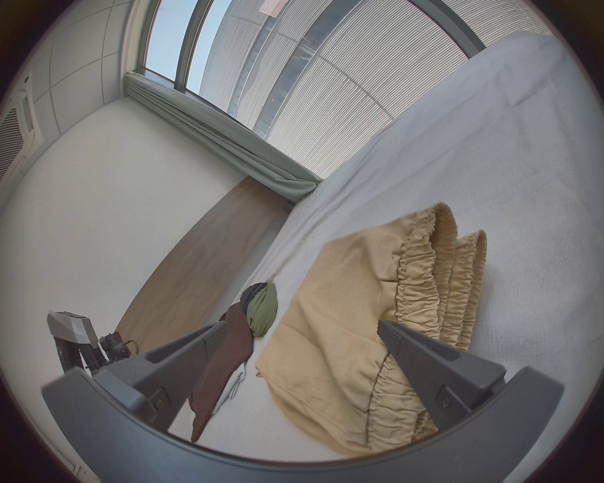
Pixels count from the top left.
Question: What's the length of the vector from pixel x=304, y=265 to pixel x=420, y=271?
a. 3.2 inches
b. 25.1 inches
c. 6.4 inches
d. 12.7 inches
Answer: d

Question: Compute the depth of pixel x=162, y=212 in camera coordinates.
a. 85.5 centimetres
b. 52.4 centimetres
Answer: a

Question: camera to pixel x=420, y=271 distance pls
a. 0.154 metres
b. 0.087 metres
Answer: b

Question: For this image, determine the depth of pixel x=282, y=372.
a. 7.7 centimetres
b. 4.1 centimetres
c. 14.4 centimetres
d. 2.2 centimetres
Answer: c

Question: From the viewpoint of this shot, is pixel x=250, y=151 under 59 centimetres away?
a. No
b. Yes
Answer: a

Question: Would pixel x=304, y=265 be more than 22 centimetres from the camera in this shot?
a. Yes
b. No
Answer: a

